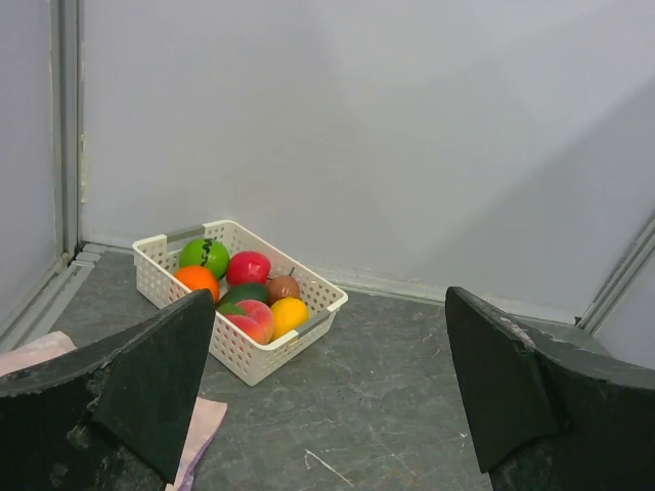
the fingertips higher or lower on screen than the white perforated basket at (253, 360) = higher
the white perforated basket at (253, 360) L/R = left
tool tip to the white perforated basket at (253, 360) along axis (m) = 0.134
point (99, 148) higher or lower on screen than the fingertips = higher
